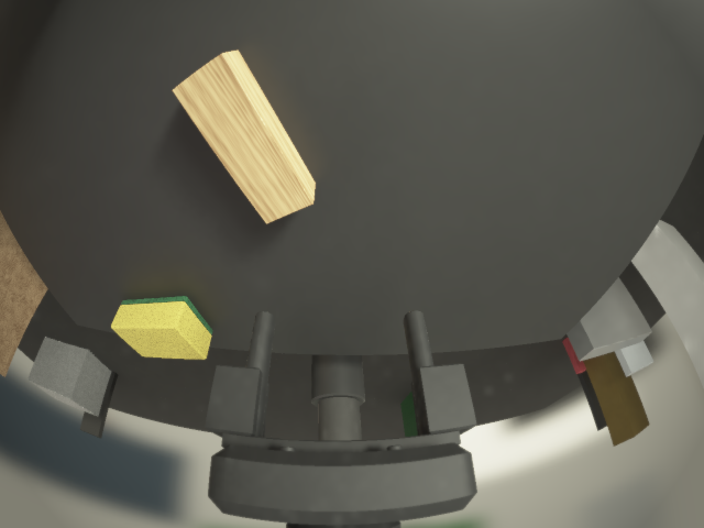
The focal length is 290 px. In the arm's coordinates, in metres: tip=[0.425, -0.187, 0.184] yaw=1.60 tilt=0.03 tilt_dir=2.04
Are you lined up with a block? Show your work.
Block: at (246, 135)
Going straight down, the gripper lands at: (336, 213)
Error right in the picture ≈ -0.046 m
Error up in the picture ≈ 0.068 m
Picture right, in the arm's axes = (cos(yaw), sin(yaw)) = (cos(1.60), sin(1.60)) = (-0.029, 1.000)
Picture up, in the arm's axes = (-sin(yaw), cos(yaw)) = (-1.000, -0.029)
Move = error right · picture right + error up · picture up = -0.046 · (-0.029, 1.000) + 0.068 · (-1.000, -0.029) = (-0.067, -0.048) m
New position = tip + move = (0.425, -0.187) + (-0.067, -0.048) = (0.358, -0.235) m
Distance to move = √((-0.067)² + (-0.048)²) = 0.082 m
Lined up (within 0.02 m)? 0.082 ≥ 0.02, so no
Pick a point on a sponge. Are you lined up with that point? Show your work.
Sponge: at (163, 328)
Going straight down, the gripper lands at: (336, 213)
Error right in the picture ≈ -0.168 m
Error up in the picture ≈ -0.093 m
Picture right, in the arm's axes = (cos(yaw), sin(yaw)) = (cos(1.60), sin(1.60)) = (-0.029, 1.000)
Picture up, in the arm's axes = (-sin(yaw), cos(yaw)) = (-1.000, -0.029)
Move = error right · picture right + error up · picture up = -0.168 · (-0.029, 1.000) + (-0.093) · (-1.000, -0.029) = (0.098, -0.165) m
New position = tip + move = (0.425, -0.187) + (0.098, -0.165) = (0.523, -0.352) m
Distance to move = √(0.098² + (-0.165)²) = 0.192 m
Lined up (within 0.02 m)? 0.192 ≥ 0.02, so no
